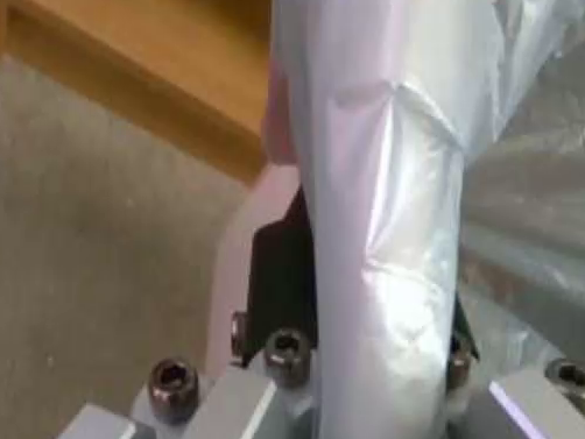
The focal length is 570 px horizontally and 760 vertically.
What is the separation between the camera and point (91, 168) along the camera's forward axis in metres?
0.456

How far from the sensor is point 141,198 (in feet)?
1.542

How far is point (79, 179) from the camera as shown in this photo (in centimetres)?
44.7

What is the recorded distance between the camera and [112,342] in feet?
1.356

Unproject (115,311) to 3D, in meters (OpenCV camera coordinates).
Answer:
(-0.132, 0.051, 0.424)

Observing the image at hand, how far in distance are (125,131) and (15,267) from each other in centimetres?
12.9

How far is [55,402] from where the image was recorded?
0.378 m

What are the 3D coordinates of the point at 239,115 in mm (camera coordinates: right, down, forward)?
(-44, -65, 475)

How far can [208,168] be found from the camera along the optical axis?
0.514 meters

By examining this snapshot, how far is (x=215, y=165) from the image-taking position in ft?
1.693

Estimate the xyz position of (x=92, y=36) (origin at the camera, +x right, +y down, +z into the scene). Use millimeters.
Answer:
(-150, -103, 422)

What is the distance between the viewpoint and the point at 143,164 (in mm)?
482

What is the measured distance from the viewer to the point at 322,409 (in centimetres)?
9.7
